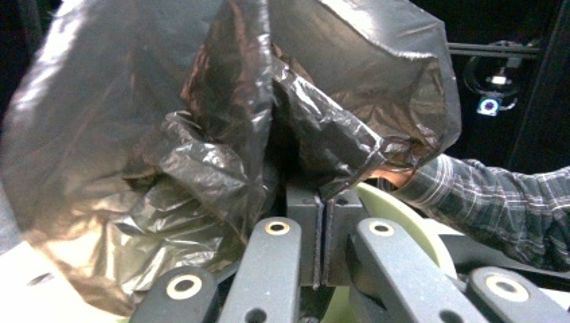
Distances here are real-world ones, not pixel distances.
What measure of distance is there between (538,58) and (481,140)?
0.352 metres

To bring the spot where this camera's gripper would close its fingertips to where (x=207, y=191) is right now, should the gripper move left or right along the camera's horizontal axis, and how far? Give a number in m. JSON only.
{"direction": "left", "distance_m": 0.029}

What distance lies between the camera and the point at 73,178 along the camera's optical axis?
0.361 feet

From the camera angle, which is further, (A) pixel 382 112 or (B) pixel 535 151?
(B) pixel 535 151

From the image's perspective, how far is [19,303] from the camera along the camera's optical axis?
1.170 feet

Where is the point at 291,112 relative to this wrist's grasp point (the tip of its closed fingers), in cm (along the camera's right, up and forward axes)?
(-0.3, 1.0, -2.1)

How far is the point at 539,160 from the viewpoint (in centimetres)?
111.6

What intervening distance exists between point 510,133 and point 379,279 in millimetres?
1437

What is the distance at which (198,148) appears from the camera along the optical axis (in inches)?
3.71

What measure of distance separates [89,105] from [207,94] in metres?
0.051

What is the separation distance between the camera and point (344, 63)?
3.66 inches

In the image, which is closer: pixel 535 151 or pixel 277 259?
pixel 277 259

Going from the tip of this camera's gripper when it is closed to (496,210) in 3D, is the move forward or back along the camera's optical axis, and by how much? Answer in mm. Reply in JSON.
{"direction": "forward", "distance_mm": 271}

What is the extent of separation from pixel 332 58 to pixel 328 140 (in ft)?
0.091

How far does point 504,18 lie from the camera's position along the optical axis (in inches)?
42.62

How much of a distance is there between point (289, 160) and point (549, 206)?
0.469 m

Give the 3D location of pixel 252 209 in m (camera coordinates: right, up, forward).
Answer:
(-0.010, -0.015, 0.092)

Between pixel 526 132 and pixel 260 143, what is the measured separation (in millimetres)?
1379

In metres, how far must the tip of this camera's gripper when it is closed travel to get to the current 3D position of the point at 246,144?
0.025

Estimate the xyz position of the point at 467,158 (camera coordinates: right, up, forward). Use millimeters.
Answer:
(814, 16, 1298)

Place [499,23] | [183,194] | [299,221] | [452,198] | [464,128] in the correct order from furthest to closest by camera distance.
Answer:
[464,128] → [499,23] → [452,198] → [183,194] → [299,221]

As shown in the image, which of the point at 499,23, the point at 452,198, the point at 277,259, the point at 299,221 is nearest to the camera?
the point at 277,259

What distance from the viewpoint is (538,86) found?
3.437ft

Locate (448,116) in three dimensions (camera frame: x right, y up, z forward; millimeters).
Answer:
(51, 14, 90)

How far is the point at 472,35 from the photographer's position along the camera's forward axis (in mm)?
1122

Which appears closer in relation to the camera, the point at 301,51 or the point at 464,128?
the point at 301,51

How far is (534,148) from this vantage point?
3.645 feet
